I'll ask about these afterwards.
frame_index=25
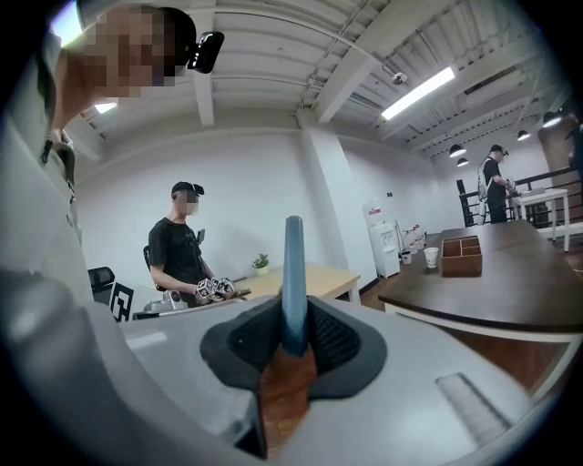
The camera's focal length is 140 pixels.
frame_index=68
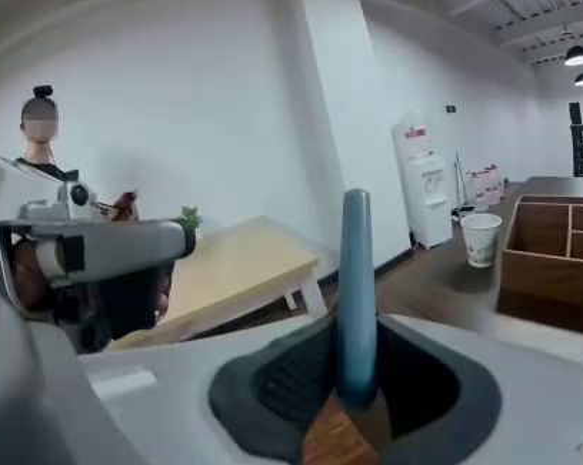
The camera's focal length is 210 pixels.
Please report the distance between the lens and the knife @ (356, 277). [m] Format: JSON {"result_m": 0.10}
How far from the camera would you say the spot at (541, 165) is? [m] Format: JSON {"result_m": 2.41}
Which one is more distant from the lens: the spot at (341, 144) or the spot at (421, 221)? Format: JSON {"result": "spot at (421, 221)"}
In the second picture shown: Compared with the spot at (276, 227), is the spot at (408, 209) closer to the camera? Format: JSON {"result": false}
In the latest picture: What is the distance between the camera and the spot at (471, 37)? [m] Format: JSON {"result_m": 1.50}
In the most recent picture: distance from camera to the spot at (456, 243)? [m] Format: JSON {"result_m": 0.39}
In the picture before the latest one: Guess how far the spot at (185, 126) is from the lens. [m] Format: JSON {"result_m": 1.18}
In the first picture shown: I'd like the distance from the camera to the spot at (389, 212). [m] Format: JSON {"result_m": 2.31}
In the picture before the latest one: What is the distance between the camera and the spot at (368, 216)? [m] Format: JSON {"result_m": 1.98}
